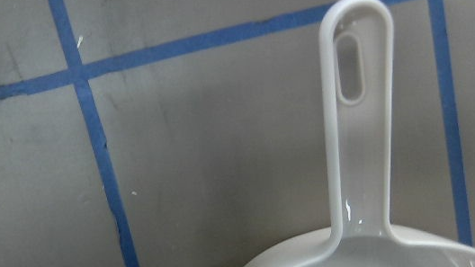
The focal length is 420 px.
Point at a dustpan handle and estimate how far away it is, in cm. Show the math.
Position in the image: (355, 34)
Endpoints: (325, 116), (389, 116)
Apparent span = 389 − 325 = 64 px
Physical span ≈ 4.4 cm
Distance from the camera = focal length × physical span / apparent span = 420 × 4.4 / 64 = 28.9 cm
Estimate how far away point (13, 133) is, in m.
0.288
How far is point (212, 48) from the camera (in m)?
0.277
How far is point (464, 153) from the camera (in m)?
0.289
